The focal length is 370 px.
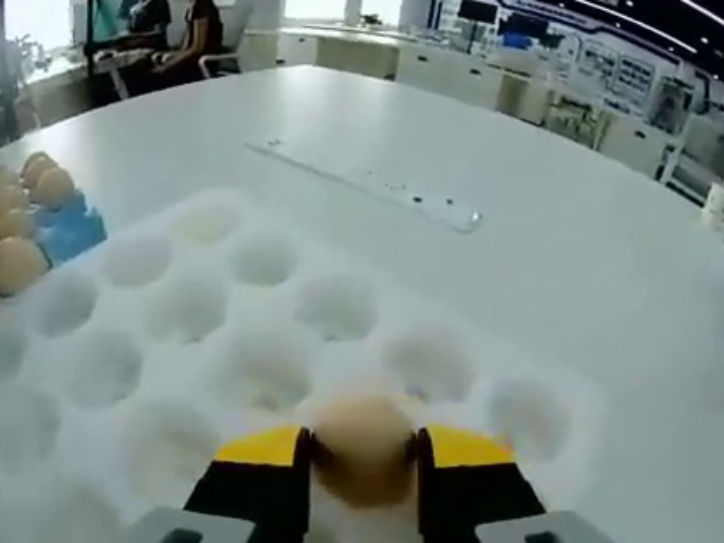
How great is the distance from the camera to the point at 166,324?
15.4 centimetres

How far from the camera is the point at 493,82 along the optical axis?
207.5 centimetres

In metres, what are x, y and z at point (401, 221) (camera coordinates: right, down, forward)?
(0.033, -0.042, 0.308)

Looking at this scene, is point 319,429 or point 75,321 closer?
point 319,429

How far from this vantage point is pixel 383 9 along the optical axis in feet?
16.48

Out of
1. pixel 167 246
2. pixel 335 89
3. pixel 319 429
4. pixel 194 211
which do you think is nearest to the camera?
pixel 319 429

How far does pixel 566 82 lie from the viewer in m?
2.34

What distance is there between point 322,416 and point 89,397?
10.0 cm

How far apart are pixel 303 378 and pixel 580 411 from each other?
0.412ft

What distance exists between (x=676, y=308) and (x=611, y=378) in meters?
0.16

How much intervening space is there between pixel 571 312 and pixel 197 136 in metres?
0.47

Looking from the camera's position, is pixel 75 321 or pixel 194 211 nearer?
pixel 75 321

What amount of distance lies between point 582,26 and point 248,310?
736.2 centimetres

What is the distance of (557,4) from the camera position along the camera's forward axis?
455.5 centimetres

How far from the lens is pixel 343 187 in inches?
13.70

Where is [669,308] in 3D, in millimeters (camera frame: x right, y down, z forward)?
(289, 39, 257)

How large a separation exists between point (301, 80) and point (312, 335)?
2.555 ft

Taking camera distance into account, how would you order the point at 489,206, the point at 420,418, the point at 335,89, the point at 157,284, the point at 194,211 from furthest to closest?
the point at 335,89, the point at 489,206, the point at 194,211, the point at 157,284, the point at 420,418

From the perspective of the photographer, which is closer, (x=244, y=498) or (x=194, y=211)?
(x=244, y=498)

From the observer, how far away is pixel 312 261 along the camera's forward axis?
20.3cm

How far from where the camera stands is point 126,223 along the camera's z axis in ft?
0.86

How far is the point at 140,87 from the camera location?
5.328 feet

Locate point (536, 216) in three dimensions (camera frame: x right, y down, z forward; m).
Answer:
(0.184, -0.056, 0.352)
